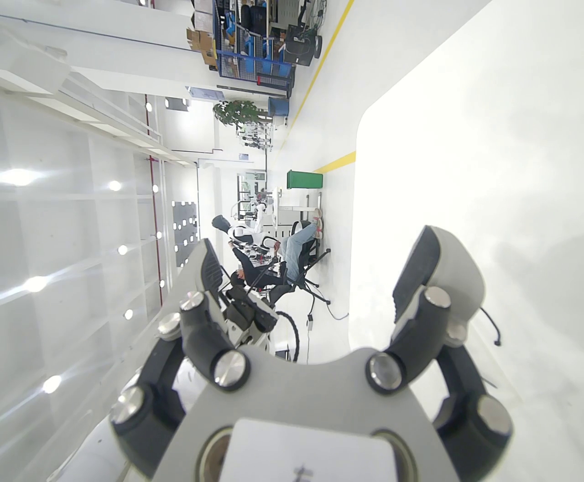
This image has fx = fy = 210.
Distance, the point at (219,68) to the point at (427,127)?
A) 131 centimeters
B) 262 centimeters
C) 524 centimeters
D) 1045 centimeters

C

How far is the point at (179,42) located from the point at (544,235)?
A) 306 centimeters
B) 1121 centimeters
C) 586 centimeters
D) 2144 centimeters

C

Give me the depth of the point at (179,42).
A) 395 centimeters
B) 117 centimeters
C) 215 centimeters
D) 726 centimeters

A

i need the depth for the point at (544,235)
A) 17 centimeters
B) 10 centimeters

A

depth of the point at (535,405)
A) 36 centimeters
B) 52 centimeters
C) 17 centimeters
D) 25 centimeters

C

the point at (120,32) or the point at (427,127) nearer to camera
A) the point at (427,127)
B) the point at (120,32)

A

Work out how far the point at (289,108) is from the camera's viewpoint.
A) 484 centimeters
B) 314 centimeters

A

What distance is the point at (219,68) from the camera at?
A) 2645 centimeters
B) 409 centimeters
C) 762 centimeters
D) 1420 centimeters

B

